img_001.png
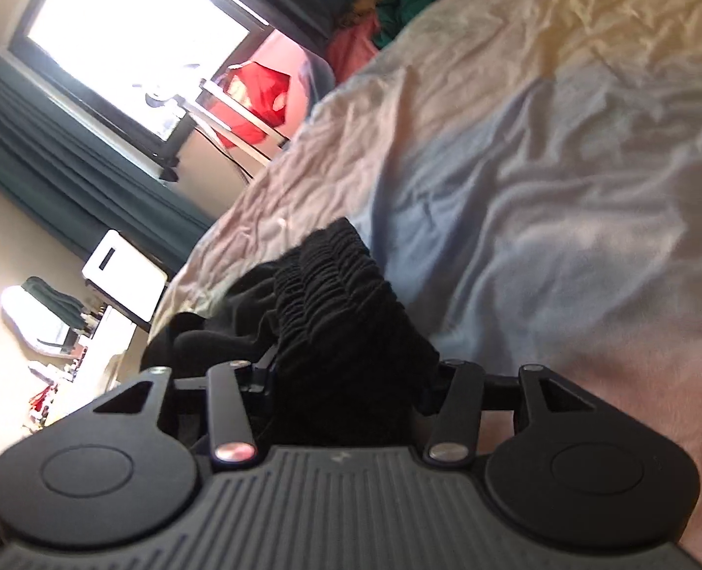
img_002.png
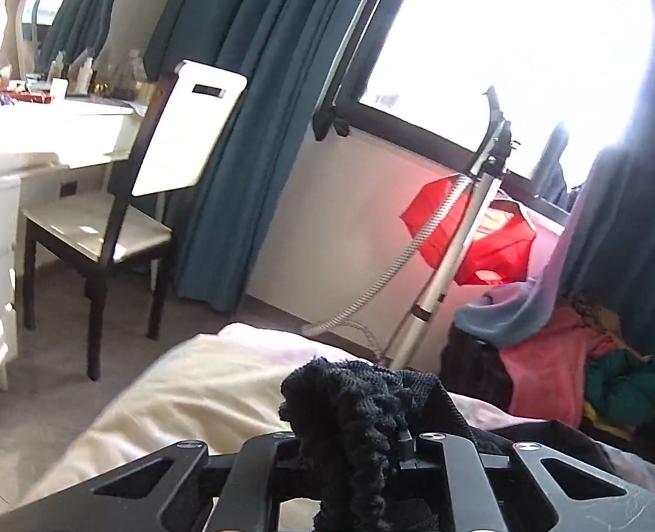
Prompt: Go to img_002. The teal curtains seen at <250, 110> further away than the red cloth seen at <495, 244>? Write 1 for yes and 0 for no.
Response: 1

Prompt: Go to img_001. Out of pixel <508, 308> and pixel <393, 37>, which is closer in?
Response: Pixel <508, 308>

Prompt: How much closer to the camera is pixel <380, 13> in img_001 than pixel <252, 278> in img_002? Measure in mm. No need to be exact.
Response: 766 millimeters

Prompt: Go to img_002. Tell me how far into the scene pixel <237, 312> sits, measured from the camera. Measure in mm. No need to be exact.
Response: 1734 millimeters

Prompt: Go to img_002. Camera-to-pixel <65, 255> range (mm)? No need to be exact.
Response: 1053 millimeters

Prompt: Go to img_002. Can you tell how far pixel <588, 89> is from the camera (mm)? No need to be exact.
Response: 1397 millimeters

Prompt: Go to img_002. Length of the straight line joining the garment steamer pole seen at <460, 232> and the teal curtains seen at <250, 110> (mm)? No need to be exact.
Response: 896 millimeters

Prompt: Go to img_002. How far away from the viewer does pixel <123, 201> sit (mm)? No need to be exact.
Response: 949 millimeters

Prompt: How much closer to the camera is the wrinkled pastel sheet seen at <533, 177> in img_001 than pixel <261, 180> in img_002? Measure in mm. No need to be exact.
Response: 1338 millimeters

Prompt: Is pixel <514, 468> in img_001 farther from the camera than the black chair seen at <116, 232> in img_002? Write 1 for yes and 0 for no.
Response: 0

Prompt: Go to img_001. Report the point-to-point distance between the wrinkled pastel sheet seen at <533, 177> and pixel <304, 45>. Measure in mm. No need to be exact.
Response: 1277 millimeters

